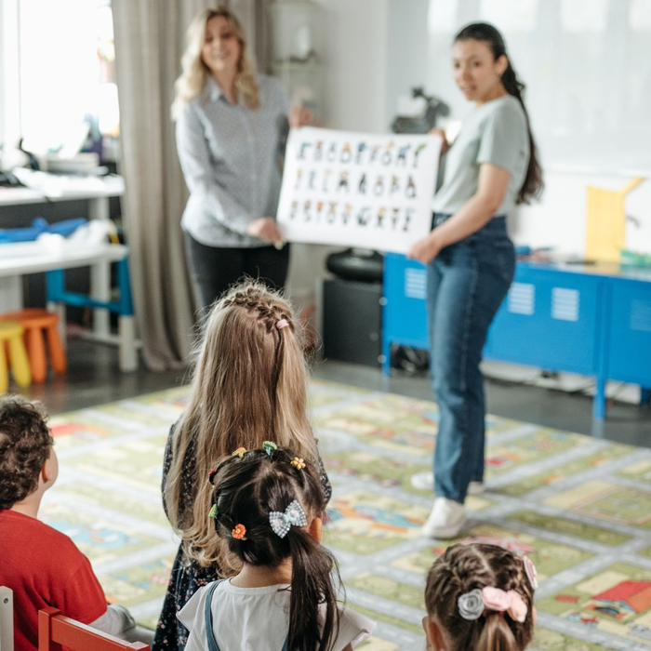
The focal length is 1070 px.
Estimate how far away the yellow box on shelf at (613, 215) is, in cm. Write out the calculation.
Edge pixels: (620, 189), (617, 263)
Real span ≈ 33.6 cm
Apparent span = √((620 − 617)² + (263 − 189)²) = 74 px
Depth = focal length × real span ÷ apparent span = 1070 × 33.6 ÷ 74 = 485.8 cm
